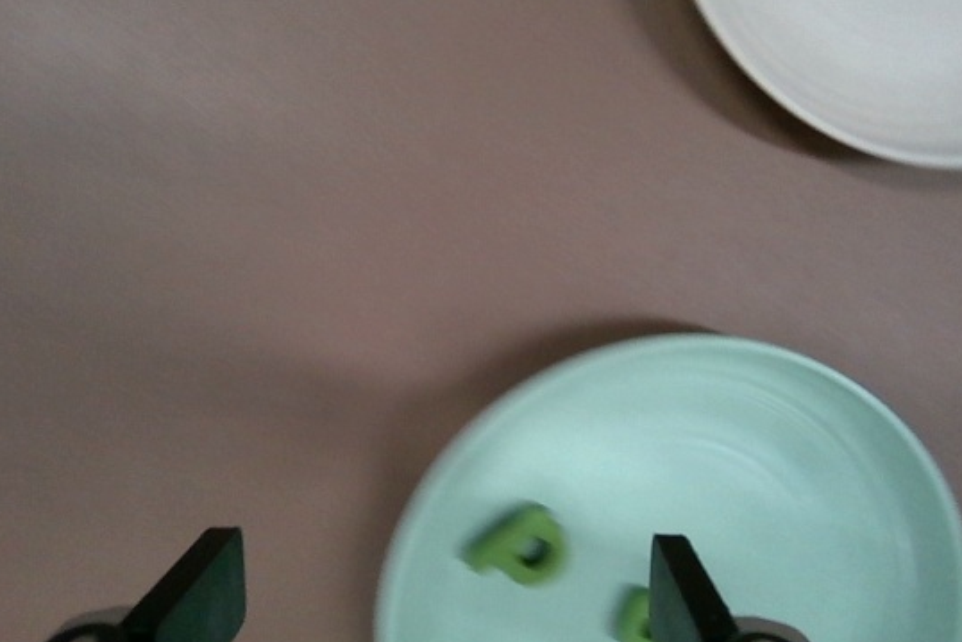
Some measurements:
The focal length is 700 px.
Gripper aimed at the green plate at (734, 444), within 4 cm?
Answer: No
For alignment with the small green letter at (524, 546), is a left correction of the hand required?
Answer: No
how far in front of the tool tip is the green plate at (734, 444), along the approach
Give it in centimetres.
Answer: Something like 7.8 cm.
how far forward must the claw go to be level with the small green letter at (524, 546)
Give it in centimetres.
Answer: Roughly 7.4 cm.
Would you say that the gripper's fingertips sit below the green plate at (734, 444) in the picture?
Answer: Yes.
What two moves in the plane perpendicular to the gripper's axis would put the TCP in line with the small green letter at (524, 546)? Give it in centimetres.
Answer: Shift 2.2 cm right and 2.8 cm down.
